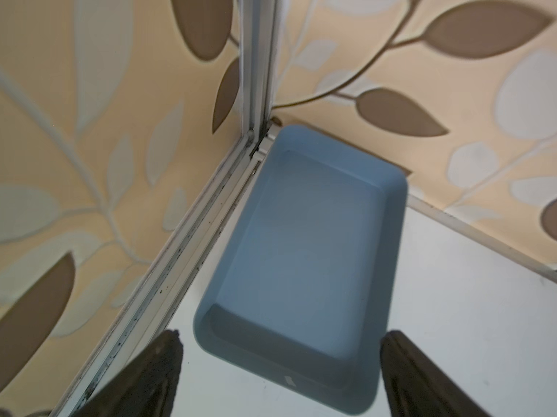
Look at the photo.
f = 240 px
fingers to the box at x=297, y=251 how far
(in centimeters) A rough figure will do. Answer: 22 centimetres, roughly.
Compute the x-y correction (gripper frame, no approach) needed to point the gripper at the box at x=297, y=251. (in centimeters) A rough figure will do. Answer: The gripper should go 2 centimetres to the right and 11 centimetres down.
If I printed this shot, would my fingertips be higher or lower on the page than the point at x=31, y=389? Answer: In the shot, the fingertips appear higher than the point at x=31, y=389.
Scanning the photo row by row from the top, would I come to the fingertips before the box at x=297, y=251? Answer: No.
